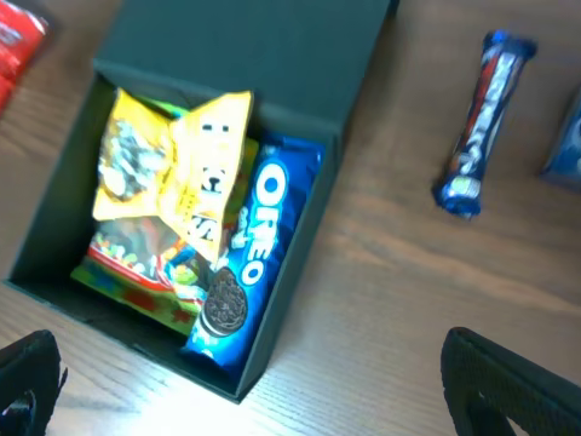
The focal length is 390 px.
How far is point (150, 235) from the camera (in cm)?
33.0
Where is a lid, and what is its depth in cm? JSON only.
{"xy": [285, 49], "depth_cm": 27.0}
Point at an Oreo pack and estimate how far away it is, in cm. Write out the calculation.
Pixel: (246, 268)
Opposite edges: (212, 360), (296, 140)
Apparent span = √((296 - 212)² + (360 - 140)²) = 235 px
True span ≈ 16.4 cm
Depth = focal length × true span / apparent span = 390 × 16.4 / 235 = 27.2 cm
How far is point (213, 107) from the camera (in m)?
0.27
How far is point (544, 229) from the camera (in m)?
0.29
